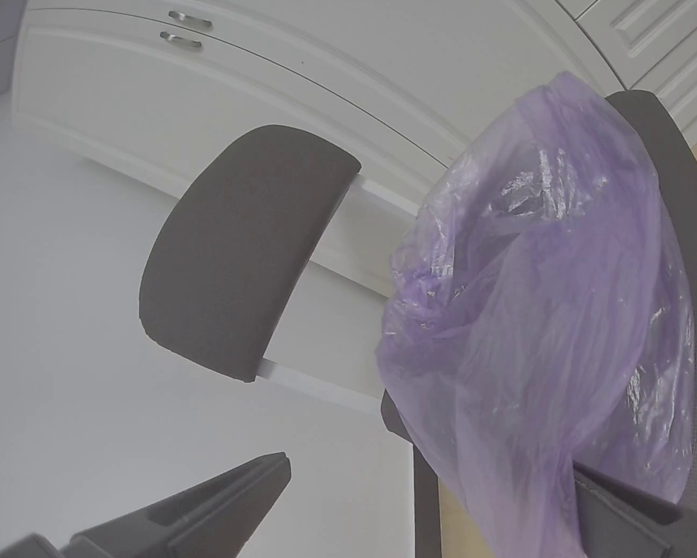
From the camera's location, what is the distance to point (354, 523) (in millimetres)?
530

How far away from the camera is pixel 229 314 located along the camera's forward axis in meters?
0.339

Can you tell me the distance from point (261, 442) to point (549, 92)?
0.820 meters

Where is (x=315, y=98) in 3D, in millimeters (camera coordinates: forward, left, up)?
(513, 76, 354)

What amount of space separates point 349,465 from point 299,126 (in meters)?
0.812

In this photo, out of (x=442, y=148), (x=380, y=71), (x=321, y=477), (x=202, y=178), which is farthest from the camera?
(x=321, y=477)

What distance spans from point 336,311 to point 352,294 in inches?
4.54

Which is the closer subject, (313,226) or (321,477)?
(313,226)

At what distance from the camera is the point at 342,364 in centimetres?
85.8

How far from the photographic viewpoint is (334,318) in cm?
96.4

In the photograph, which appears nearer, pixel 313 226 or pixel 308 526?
pixel 313 226

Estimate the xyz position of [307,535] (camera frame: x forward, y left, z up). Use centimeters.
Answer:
(48.0, 12.8, -57.5)

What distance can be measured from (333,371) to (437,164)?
2.090ft

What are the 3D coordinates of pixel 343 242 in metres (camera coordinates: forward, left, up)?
(0.724, 0.013, 0.094)

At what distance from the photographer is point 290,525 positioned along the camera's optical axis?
0.487 meters

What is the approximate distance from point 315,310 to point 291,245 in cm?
58.0

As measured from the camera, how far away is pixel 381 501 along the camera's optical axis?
59.2 cm

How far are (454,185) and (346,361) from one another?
70.3 centimetres

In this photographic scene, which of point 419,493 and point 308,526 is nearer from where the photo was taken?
point 308,526

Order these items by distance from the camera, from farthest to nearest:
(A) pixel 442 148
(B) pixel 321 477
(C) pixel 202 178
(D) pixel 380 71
1. (B) pixel 321 477
2. (A) pixel 442 148
3. (D) pixel 380 71
4. (C) pixel 202 178

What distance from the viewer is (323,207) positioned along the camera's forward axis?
0.418m

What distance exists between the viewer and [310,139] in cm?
45.1

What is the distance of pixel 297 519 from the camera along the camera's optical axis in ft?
1.641
